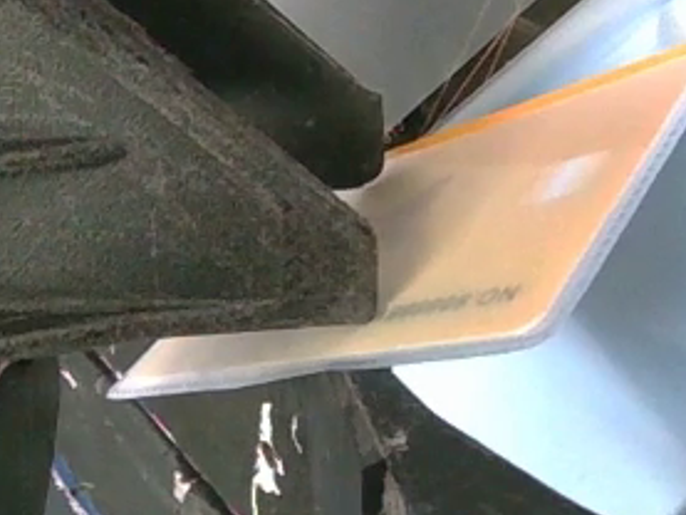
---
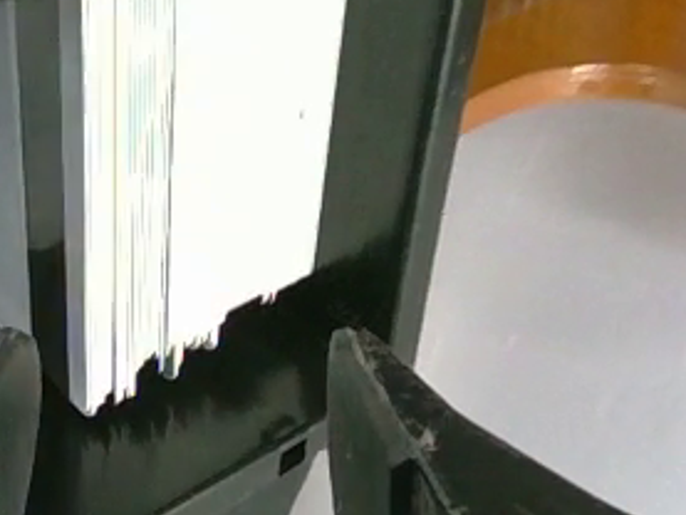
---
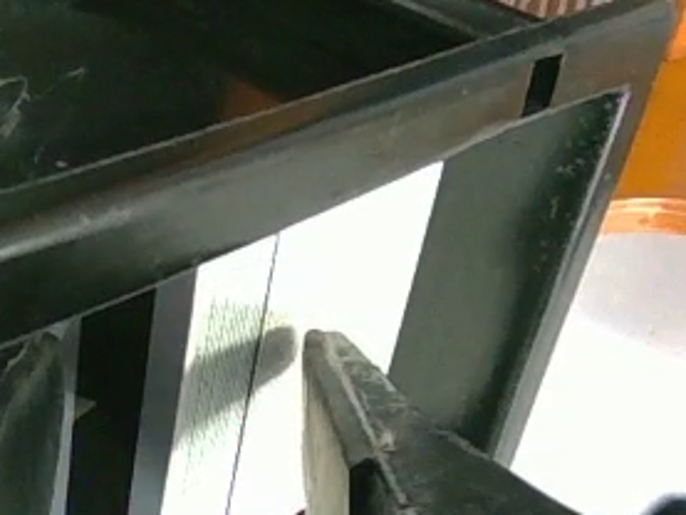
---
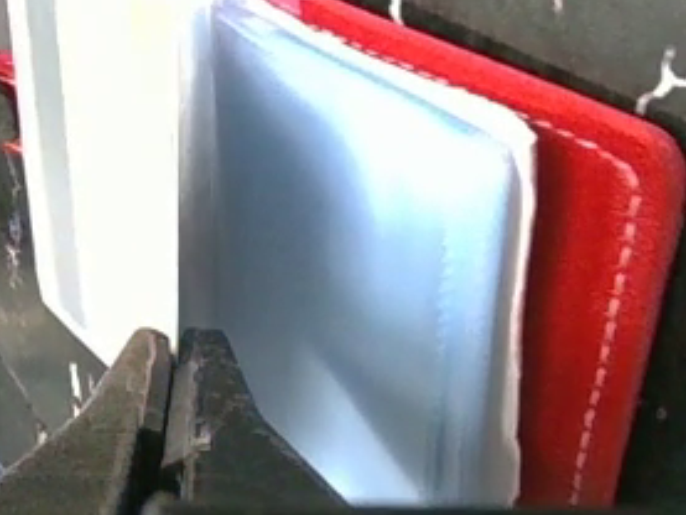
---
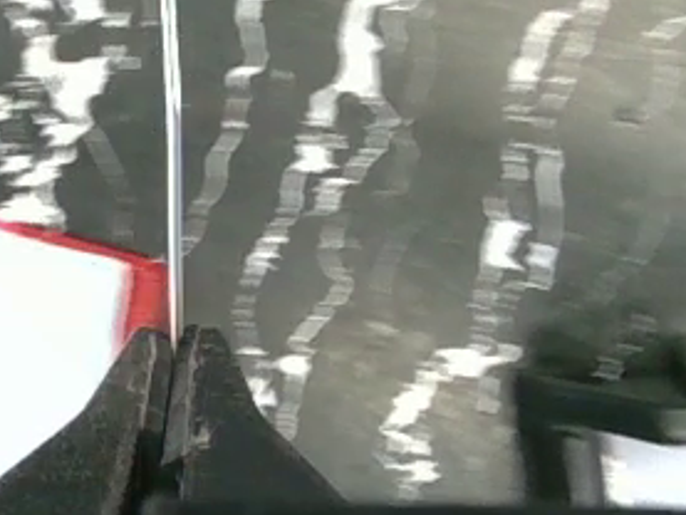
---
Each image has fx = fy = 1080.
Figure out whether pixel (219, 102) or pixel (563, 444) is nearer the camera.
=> Closer: pixel (563, 444)
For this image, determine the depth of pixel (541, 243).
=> Approximately 33.8 centimeters.
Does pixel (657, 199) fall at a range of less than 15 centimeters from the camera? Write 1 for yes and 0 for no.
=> 0
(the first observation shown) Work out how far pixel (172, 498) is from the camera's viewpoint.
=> 32.7 centimeters from the camera.
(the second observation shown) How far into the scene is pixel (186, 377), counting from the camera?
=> Depth: 21.5 centimeters.
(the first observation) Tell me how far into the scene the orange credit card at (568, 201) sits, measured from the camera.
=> 11.9 centimeters or so.
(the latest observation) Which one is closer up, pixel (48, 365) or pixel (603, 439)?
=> Pixel (603, 439).
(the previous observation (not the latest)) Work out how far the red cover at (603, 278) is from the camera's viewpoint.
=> The camera is 11.5 centimeters from the red cover at (603, 278).
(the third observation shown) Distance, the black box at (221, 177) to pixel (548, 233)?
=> Approximately 8.2 centimeters.
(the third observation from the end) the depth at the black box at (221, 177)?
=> 9.3 centimeters, roughly.
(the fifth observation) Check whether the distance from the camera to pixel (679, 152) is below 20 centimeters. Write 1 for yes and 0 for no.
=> 0
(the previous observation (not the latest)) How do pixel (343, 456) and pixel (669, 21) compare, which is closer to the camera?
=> The nearer one is pixel (669, 21).
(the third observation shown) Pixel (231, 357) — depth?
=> 14.5 centimeters.
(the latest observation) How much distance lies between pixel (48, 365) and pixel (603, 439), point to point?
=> It comes to 18.8 centimeters.
